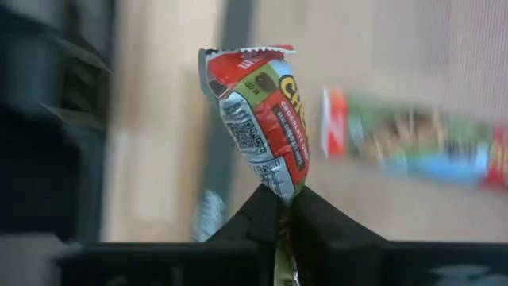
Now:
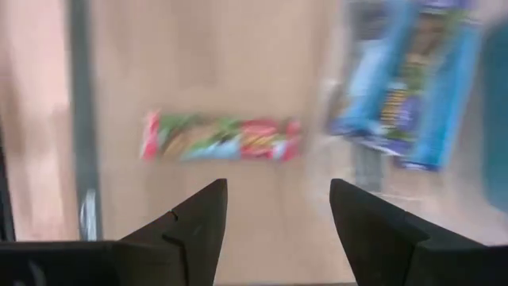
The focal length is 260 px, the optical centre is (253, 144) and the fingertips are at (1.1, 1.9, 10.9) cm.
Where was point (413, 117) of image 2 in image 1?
out of view
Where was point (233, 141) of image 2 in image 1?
[483, 157]
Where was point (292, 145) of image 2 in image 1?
out of view
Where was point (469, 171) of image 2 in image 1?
out of view
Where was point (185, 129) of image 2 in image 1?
[394, 122]
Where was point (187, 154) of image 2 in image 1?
[401, 161]
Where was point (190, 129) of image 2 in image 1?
[403, 123]
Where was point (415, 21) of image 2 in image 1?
out of view
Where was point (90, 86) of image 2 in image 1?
[248, 39]
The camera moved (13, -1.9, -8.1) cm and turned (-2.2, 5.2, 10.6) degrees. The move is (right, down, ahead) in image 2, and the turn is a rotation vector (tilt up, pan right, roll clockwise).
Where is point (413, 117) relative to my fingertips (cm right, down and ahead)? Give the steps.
Match in image 1: out of view, so can't triangulate
Estimated depth: about 21.2 cm
Right of the camera: about 13.2 cm
Down from the camera: about -2.2 cm
Offset = (right, down, depth) - fingertips = (13.2, -2.2, 21.2) - (1.1, 1.9, 10.9) = (12.1, -4.1, 10.3) cm
Between the fingers? no
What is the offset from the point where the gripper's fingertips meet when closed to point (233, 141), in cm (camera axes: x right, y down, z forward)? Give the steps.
Match in image 1: (483, 157)
Lens distortion: small
With the camera's turn undone = (483, 157) rotated by (2.2, -5.2, -10.6) degrees = (442, 109)
Parallax in x = 442 - 233 = 209 px
Pixels from centre = 442 - 253 = 189 px
Depth = (focal length * move right - pixels from centre * move ahead) / parallax = (260 * 13 - 189 * (-8.1)) / 209 = (3380 - (-1530.9)) / 209 = 4910.9 / 209 = 23.5 cm
Right of the camera = (x - centre x) * depth / focal length = (233 - 253) * 23.5 / 260 = -1.8 cm
Down from the camera = (y - centre y) * depth / focal length = (141 - 144) * 23.5 / 260 = -0.3 cm
Offset = (right, down, depth) - fingertips = (-1.8, -0.3, 23.5) - (1.1, 1.9, 10.9) = (-2.9, -2.2, 12.6) cm
Between the fingers? no
